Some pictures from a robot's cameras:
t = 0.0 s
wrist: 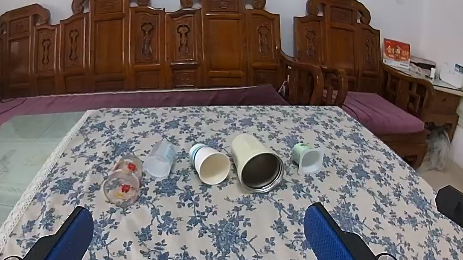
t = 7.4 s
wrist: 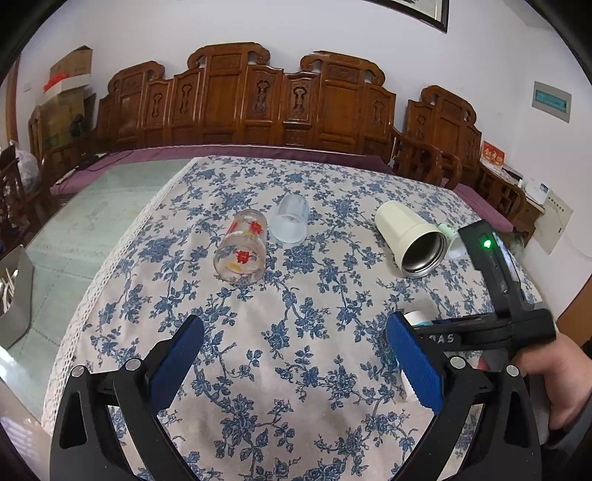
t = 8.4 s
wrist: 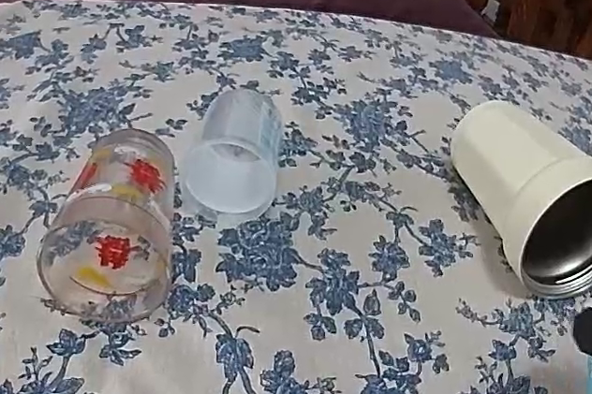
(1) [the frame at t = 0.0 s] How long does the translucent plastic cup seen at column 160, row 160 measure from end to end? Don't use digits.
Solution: Eighty-three millimetres.
